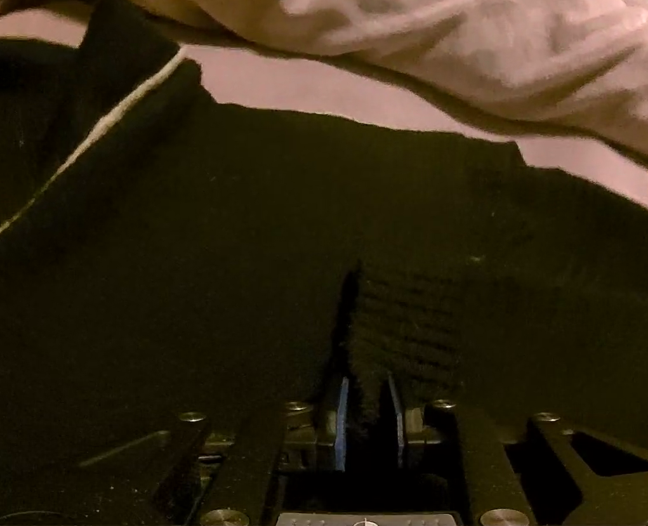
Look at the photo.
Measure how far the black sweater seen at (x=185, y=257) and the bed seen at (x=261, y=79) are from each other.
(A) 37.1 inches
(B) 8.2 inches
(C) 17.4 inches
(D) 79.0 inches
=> B
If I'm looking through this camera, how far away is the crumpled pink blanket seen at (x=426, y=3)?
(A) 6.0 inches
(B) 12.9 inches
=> B
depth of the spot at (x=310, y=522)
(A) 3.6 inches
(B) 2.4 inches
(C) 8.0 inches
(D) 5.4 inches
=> B
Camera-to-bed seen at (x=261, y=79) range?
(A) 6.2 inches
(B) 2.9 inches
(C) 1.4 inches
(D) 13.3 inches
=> D
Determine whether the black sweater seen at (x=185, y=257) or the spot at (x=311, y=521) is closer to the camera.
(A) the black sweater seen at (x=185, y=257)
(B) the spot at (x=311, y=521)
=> B
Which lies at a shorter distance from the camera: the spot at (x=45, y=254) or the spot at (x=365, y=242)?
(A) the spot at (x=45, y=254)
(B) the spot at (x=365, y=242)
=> A
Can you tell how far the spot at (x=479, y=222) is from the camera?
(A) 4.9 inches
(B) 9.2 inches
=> B
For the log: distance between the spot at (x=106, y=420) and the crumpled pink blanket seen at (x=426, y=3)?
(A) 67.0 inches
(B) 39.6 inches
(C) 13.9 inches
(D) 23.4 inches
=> C
